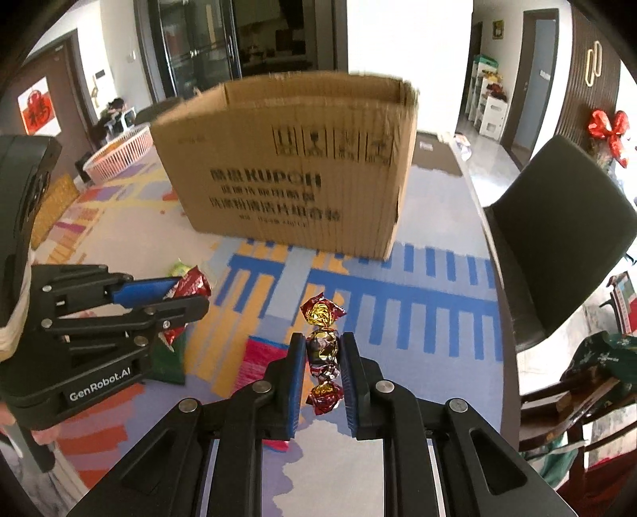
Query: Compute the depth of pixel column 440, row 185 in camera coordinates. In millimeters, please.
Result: The depth is 319 mm.
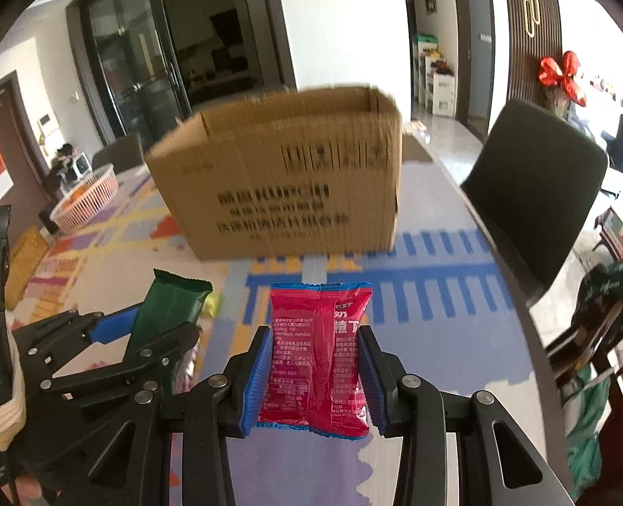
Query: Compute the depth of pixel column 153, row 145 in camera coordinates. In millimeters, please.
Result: The depth is 1566 mm.
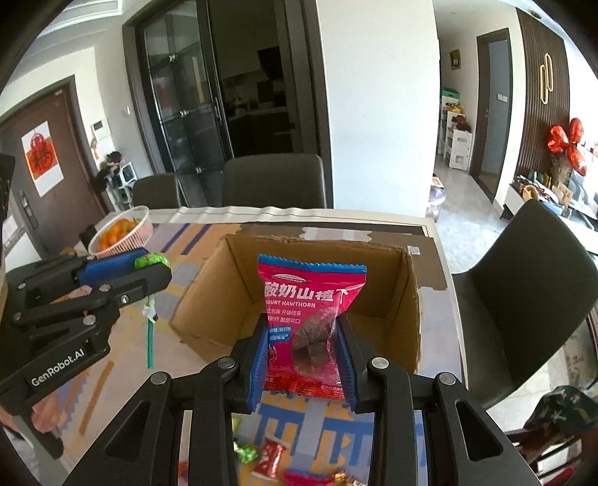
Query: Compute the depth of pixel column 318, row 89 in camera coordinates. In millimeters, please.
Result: The depth is 968 mm.
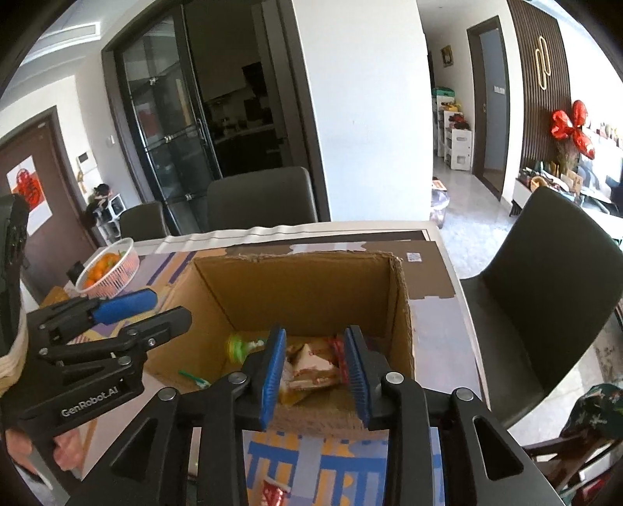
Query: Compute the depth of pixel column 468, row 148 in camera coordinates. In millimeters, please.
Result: The depth is 2476 mm.
